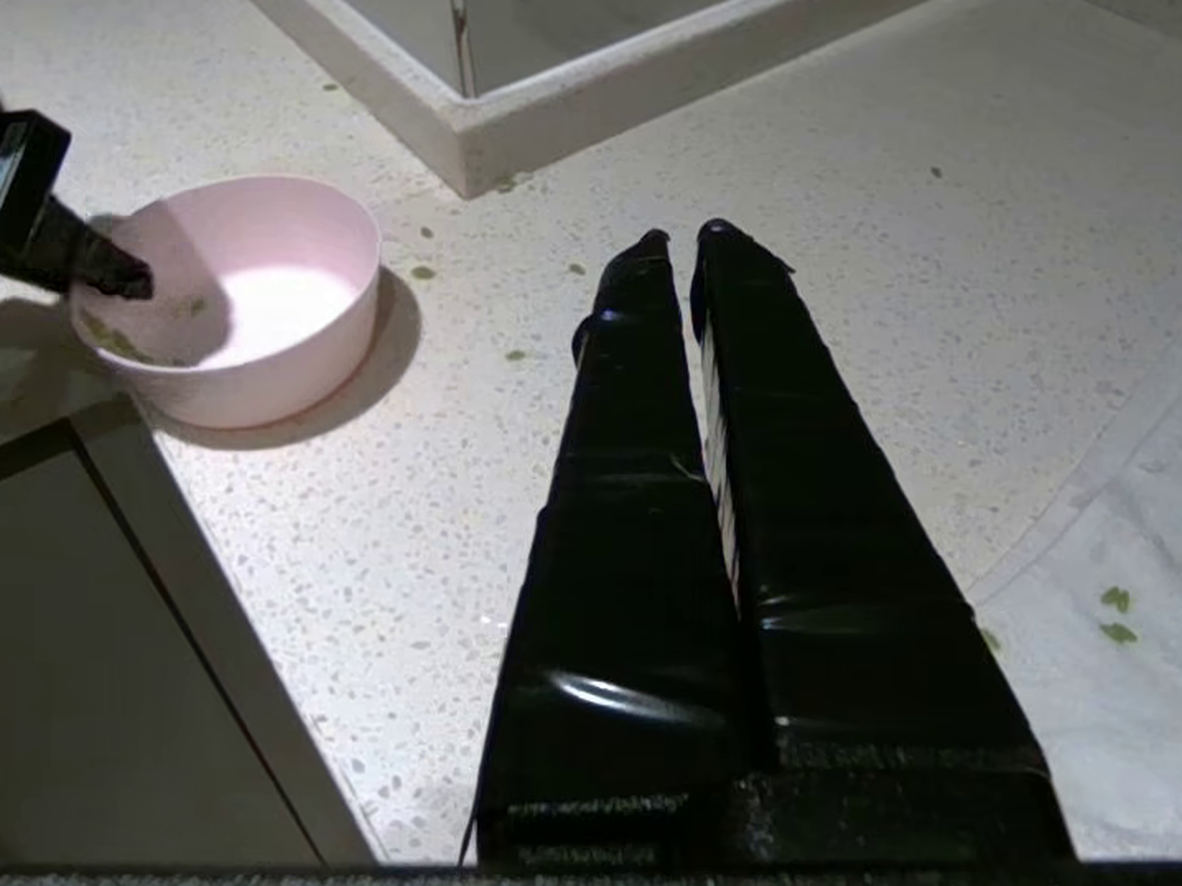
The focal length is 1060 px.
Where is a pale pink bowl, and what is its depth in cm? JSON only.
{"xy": [287, 219], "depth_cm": 47.3}
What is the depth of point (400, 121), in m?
0.548
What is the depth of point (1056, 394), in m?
0.422
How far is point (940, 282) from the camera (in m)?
0.471
